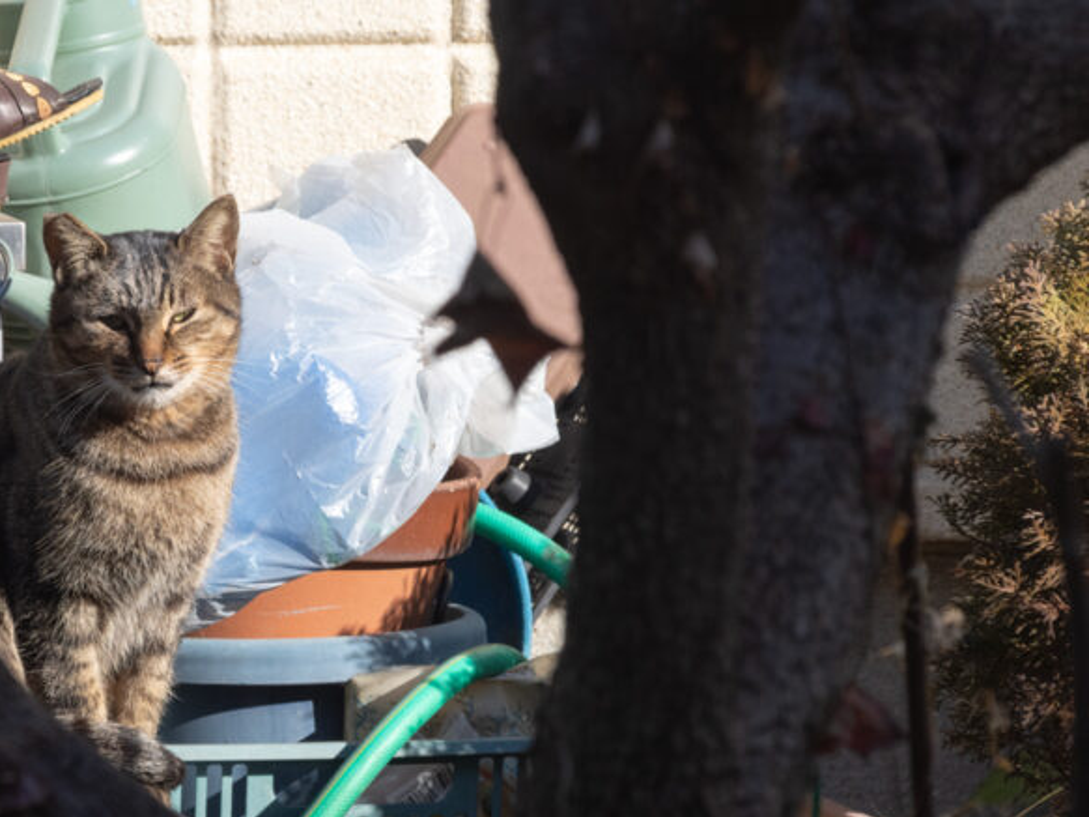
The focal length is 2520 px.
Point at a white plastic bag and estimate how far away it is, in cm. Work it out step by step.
Position in the image: (348, 372)
Opposite edges: (296, 574), (400, 148)
Span in pixels = sqrt((400 - 296)^2 + (574 - 148)^2) = 439 px
Actual span ≈ 31.4 cm
Distance from the camera = focal length * actual span / span in pixels = 2520 * 31.4 / 439 = 180.2 cm
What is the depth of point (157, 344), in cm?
175.4
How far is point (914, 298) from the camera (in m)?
0.86
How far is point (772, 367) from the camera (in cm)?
85.1
